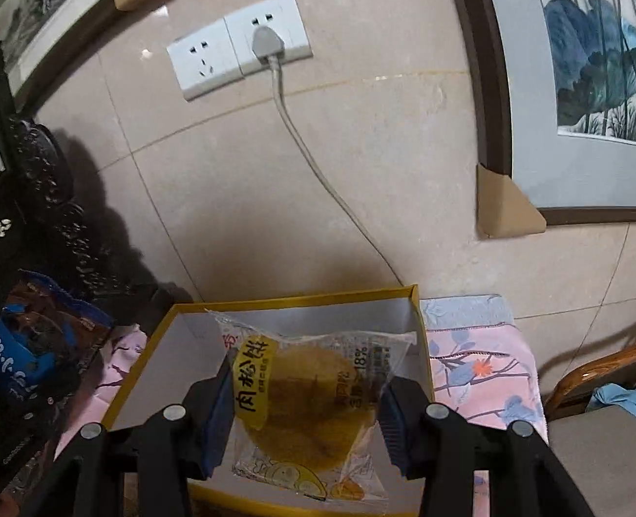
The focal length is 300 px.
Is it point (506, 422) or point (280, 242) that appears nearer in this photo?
point (506, 422)

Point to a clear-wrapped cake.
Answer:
(311, 399)

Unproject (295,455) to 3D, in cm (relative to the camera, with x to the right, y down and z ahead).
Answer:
(-0.8, 7.0, 9.1)

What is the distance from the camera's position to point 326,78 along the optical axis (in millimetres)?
297

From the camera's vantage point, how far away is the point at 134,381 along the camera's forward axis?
0.284m

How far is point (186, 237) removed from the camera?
1.497 ft

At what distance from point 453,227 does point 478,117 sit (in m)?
0.154

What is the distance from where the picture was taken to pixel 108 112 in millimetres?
338

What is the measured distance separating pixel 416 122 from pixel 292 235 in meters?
0.228

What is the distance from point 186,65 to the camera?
293mm

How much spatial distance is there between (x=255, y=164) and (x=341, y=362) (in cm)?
33.0

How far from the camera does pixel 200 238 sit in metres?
0.454

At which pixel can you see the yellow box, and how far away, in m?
(423, 345), 0.247 m

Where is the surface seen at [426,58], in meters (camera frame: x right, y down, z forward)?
(0.120, -0.222, 0.263)

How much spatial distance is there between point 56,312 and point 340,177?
334 mm

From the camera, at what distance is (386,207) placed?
1.245 ft

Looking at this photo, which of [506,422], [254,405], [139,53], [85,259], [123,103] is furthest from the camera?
[85,259]

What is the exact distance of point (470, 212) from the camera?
0.361m

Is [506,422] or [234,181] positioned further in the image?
[234,181]
